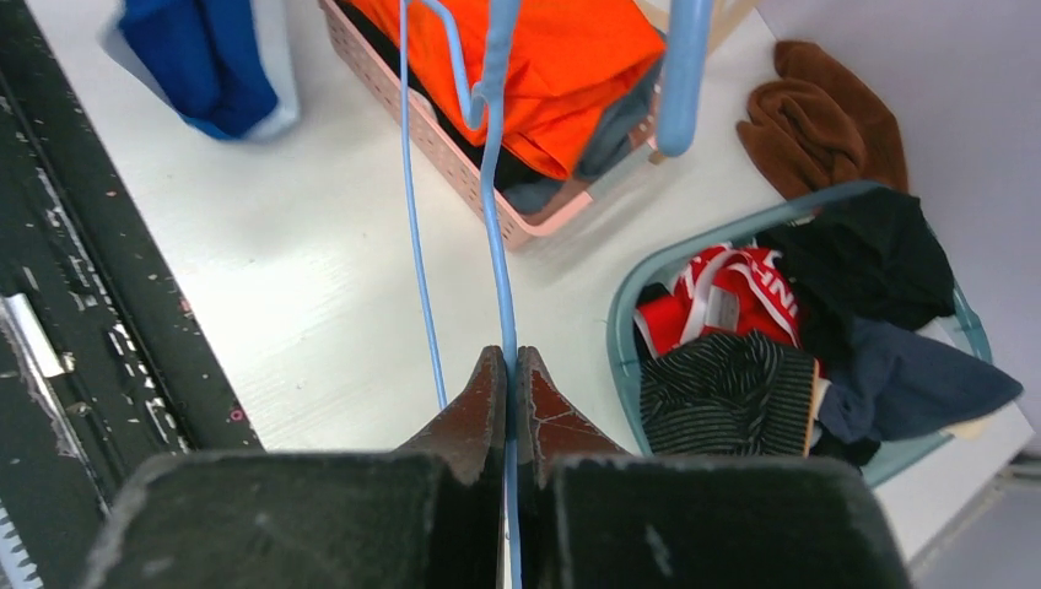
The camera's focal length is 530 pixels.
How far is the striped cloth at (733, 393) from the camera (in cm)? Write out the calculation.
True size: about 12.4 cm
Edges: (641, 393), (812, 393)
Apparent size = 812 - 641 = 171 px
Distance = focal length * true size / apparent size = 530 * 12.4 / 171 = 38.4 cm
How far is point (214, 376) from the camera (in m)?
0.435
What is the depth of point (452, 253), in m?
0.489
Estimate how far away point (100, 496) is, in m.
0.382
